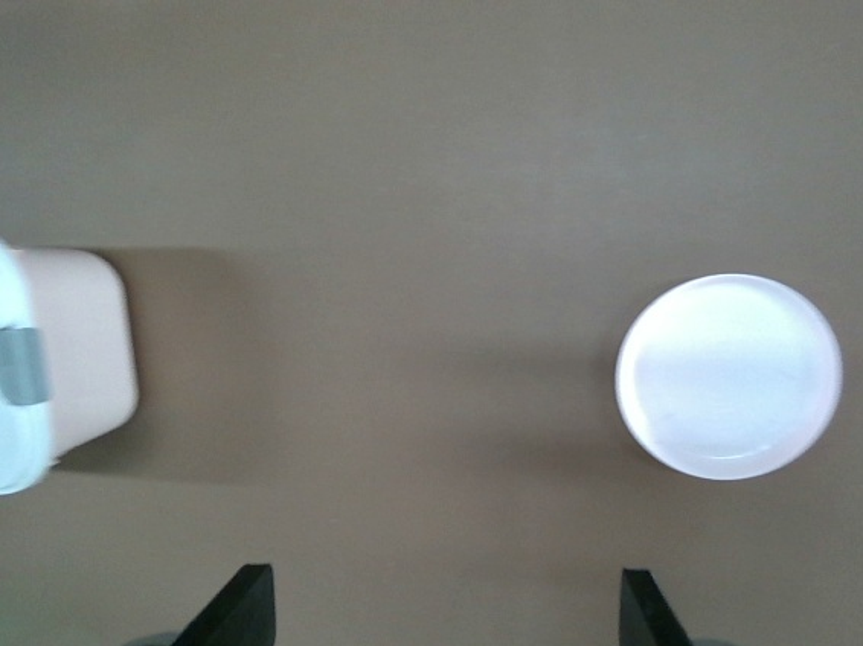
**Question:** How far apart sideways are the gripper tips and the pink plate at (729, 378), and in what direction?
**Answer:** Roughly 226mm right for the pink plate at (729, 378).

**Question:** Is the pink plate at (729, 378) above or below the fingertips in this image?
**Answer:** The pink plate at (729, 378) appears above the fingertips in the image.

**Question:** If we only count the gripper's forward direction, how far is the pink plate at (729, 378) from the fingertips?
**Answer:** 362mm ahead.

